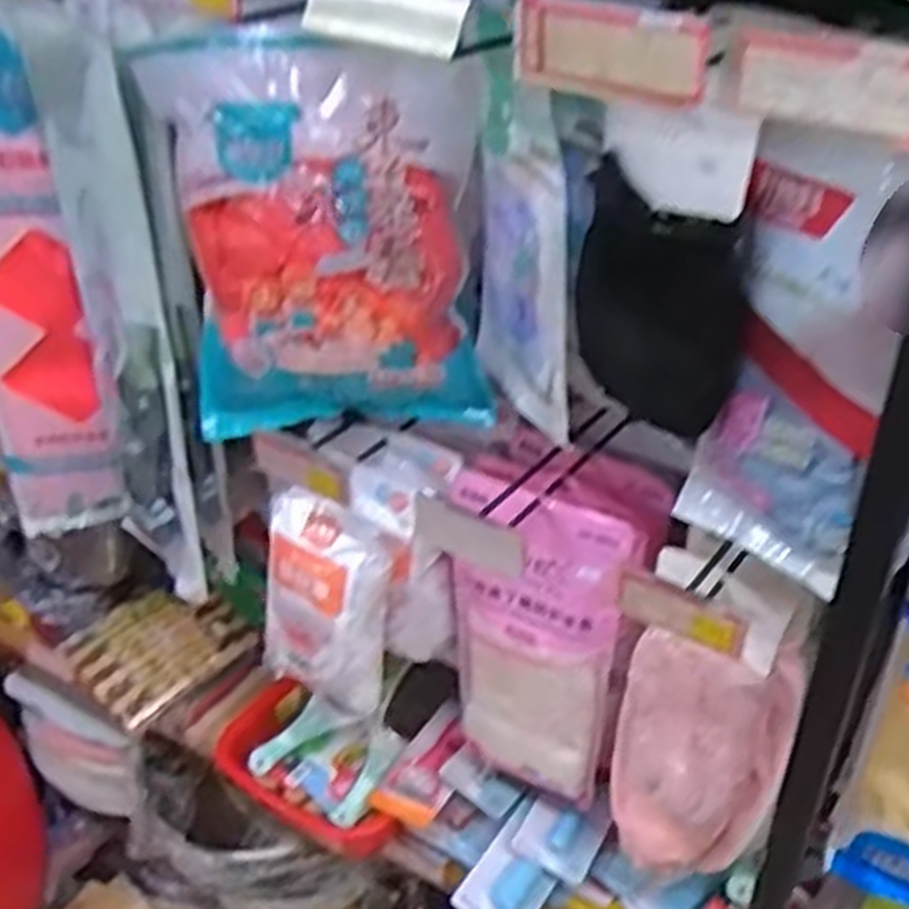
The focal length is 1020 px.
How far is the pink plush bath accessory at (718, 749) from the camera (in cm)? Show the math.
Edge pixels: (661, 628), (661, 874)
Actual span ~ 21.5 cm
Apparent span = 874 - 628 = 246 px
Depth = focal length * actual span / apparent span = 1020 * 21.5 / 246 = 89.1 cm
